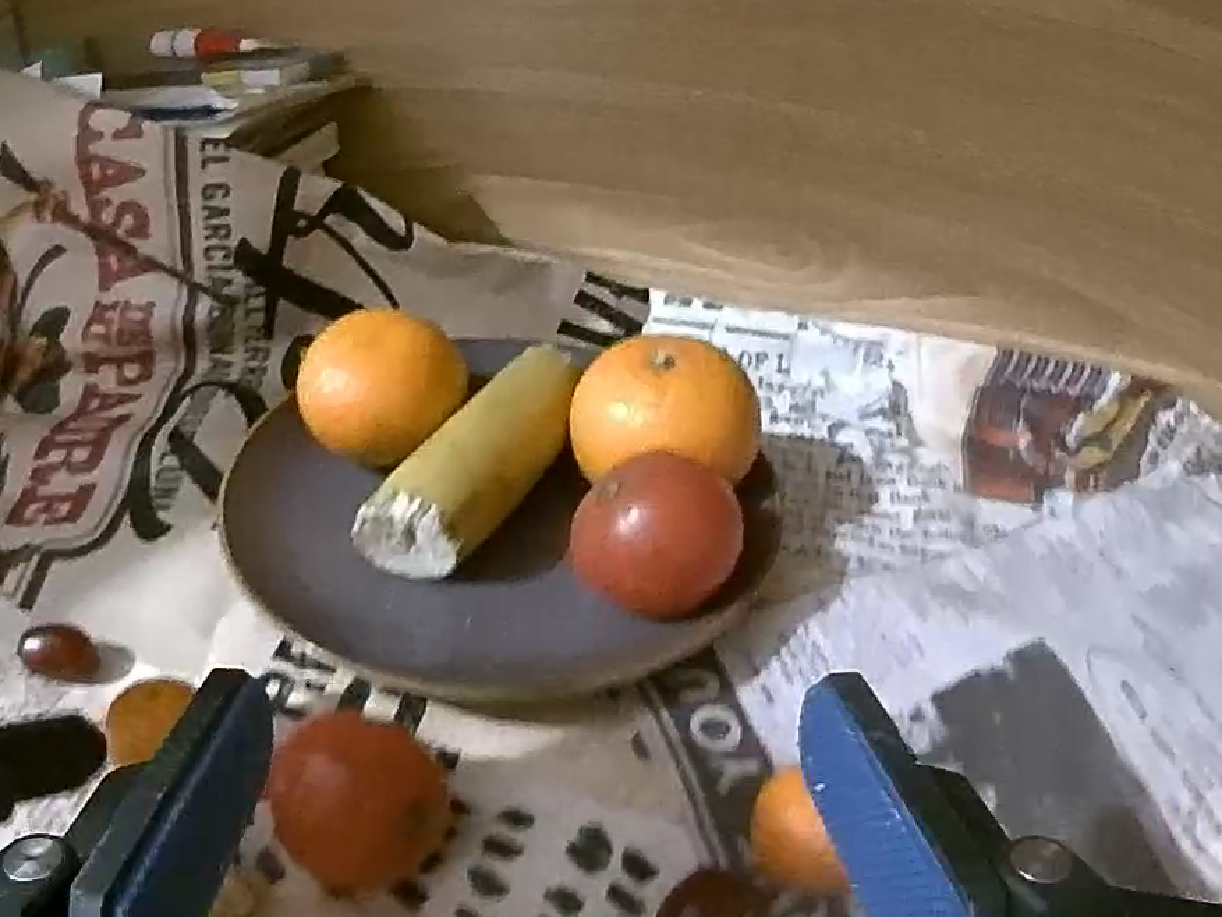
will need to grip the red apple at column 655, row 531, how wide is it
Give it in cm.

Approximately 5.0 centimetres.

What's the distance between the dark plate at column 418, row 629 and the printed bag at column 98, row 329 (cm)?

Roughly 23.2 centimetres.

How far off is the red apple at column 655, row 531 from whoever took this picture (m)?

0.241 metres.

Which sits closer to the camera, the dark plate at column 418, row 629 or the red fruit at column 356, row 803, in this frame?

The closer one is the red fruit.

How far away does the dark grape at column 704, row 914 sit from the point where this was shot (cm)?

Roughly 18.0 centimetres from the viewpoint.

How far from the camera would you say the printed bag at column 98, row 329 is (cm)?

36.7 centimetres or so.

